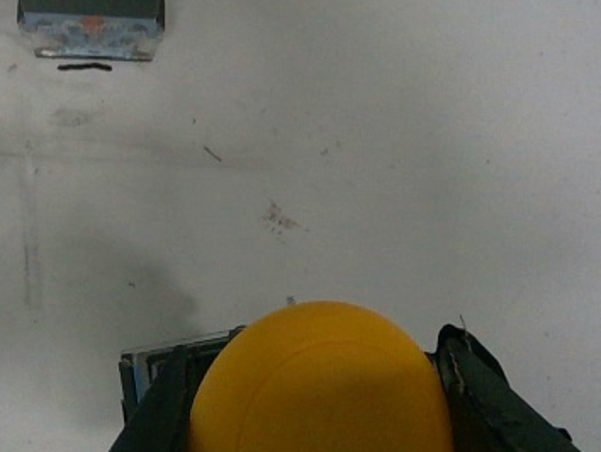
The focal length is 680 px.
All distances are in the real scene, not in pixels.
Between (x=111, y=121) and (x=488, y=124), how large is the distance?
0.11m

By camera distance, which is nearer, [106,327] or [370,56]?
[106,327]

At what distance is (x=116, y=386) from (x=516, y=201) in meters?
0.13

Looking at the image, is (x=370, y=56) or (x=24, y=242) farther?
(x=370, y=56)

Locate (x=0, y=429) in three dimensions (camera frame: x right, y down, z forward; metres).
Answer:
(-0.073, 0.050, 0.160)

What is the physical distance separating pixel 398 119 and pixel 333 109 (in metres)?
0.02

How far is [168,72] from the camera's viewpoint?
189mm

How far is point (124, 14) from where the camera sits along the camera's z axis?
0.16 metres

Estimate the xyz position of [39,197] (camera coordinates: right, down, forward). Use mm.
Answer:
(-69, -7, 173)

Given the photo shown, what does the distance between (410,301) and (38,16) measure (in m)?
0.12

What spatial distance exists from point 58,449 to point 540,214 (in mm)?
151

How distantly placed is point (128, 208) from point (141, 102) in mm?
30

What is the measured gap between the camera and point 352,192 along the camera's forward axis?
19.6 cm

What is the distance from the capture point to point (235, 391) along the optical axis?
0.08 metres

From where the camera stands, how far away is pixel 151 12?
15.9cm

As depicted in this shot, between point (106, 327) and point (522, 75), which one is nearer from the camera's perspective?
point (106, 327)

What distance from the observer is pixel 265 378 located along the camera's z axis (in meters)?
0.08

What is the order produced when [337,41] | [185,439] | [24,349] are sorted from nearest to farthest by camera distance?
[185,439], [24,349], [337,41]

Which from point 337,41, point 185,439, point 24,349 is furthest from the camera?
point 337,41

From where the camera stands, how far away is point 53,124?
0.581 ft

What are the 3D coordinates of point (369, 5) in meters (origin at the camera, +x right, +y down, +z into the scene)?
(0.021, -0.068, 0.209)

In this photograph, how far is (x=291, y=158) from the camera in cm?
19.3

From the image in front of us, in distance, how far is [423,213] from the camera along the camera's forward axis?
7.90 inches
